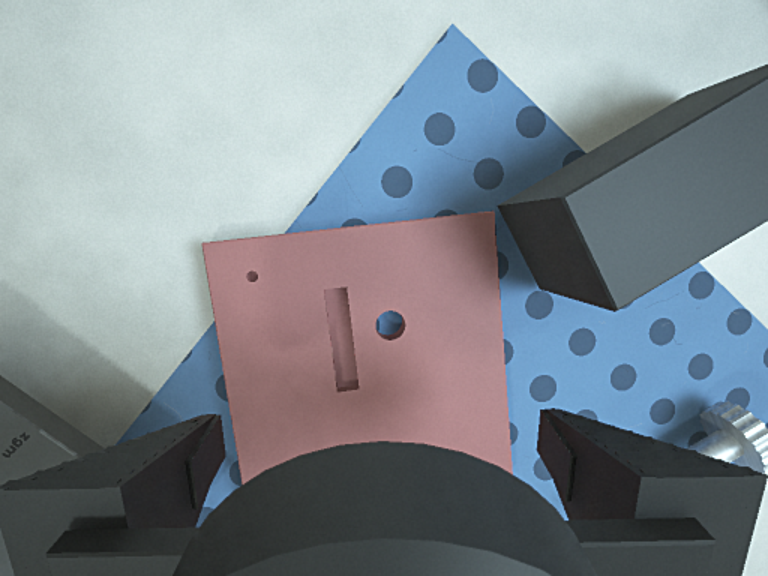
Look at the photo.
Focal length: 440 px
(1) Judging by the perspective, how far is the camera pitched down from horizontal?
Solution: 80 deg
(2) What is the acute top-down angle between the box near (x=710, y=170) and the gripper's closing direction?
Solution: 29 deg
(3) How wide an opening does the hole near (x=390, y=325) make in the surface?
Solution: 1.1 cm
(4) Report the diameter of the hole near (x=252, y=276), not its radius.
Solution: 0.4 cm
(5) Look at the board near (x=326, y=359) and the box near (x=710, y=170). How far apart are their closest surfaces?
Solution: 0.4 cm
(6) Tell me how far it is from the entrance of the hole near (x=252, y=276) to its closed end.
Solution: 0.3 cm
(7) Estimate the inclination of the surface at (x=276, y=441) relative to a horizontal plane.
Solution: 0 deg
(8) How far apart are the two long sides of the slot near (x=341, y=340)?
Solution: 0.9 cm
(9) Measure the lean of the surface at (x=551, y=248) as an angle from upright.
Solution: 0 deg
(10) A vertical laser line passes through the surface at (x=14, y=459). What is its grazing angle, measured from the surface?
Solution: 66 deg
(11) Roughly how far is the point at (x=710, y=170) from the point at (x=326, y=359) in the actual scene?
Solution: 13.7 cm
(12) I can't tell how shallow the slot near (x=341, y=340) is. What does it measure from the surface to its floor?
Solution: 0.5 cm
